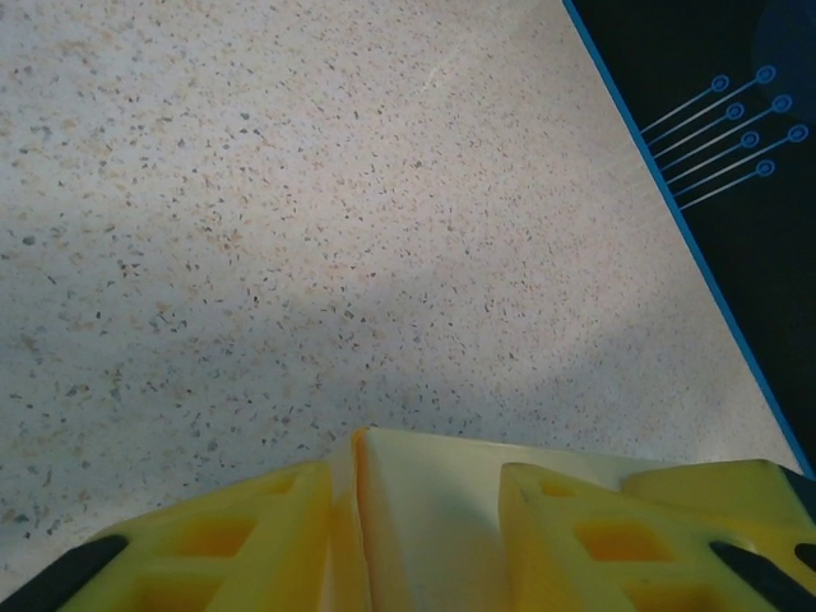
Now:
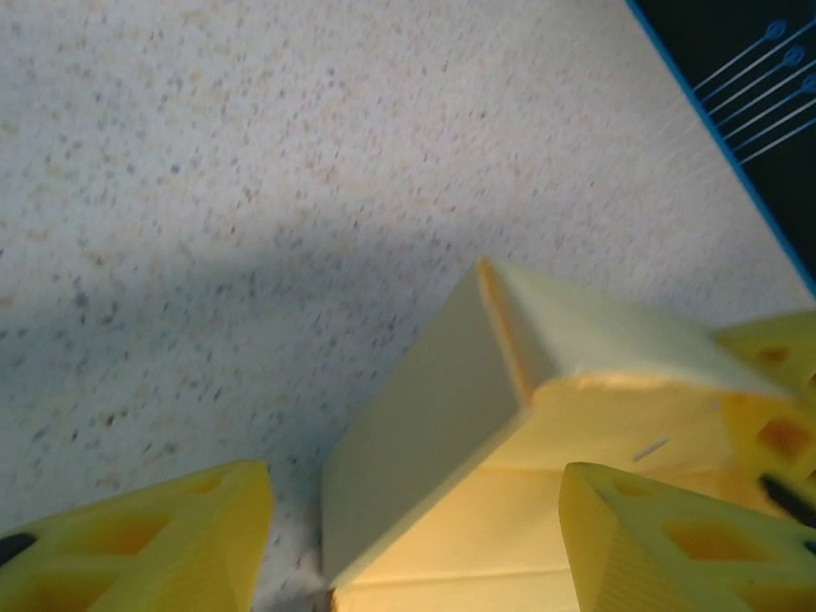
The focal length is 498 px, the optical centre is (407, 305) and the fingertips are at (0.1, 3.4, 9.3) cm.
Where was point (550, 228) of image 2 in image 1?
[480, 291]
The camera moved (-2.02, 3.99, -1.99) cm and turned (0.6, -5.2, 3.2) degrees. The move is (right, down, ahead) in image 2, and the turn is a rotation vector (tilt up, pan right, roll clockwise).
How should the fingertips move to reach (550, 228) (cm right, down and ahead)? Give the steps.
In image 1: (480, 291)
Lens distortion: small
Without the rotation = (480, 291) rotated by (-0.6, 5.2, -3.2) degrees = (526, 291)
Shift in y = 291 - 228 = 63 px
Pixels from centre = 291 - 305 = -14 px
Depth = (focal length * move down - pixels from centre * move ahead) / shift = (498 * 3.99 - (-14) * (-1.99)) / 63 = (1987.02 - 27.86) / 63 = 1959.16 / 63 = 31.1 cm
Right of the camera = (x - centre x) * depth / focal length = (550 - 407) * 31.1 / 498 = 8.9 cm
Down from the camera = (y - centre y) * depth / focal length = (228 - 305) * 31.1 / 498 = -4.8 cm
From the fingertips = (right, down, depth) - fingertips = (8.9, -4.8, 31.1) - (0.1, 3.4, 9.3) = (8.8, -8.2, 21.8) cm
Between the fingers? no
